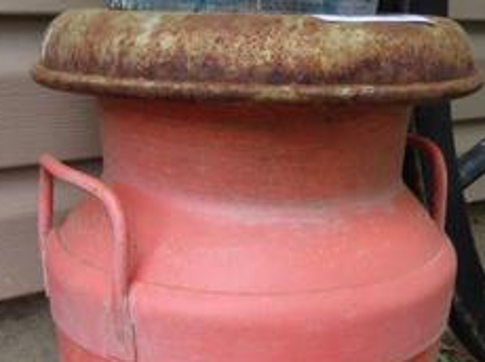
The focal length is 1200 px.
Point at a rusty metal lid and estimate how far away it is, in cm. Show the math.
Pixel: (258, 57)
Edges: (43, 53), (473, 62)
Apparent span = √((473 - 43)² + (62 - 53)²) = 430 px
True span ≈ 30.6 cm
Distance from the camera = focal length × true span / apparent span = 1200 × 30.6 / 430 = 85.4 cm
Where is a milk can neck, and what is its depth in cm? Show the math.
Pixel: (254, 150)
Edges: (104, 148), (401, 154)
Apparent span = √((401 - 104)² + (154 - 148)²) = 297 px
True span ≈ 22.9 cm
Distance from the camera = focal length × true span / apparent span = 1200 × 22.9 / 297 = 92.5 cm
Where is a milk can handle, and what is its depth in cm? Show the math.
Pixel: (117, 243)
Edges: (49, 154), (133, 358)
Apparent span = √((133 - 49)² + (358 - 154)²) = 221 px
True span ≈ 17.3 cm
Distance from the camera = focal length × true span / apparent span = 1200 × 17.3 / 221 = 93.9 cm
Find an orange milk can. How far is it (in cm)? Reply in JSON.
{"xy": [245, 327], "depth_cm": 89.9}
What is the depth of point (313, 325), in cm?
90.6
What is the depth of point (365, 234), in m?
0.951
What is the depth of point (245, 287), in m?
0.906
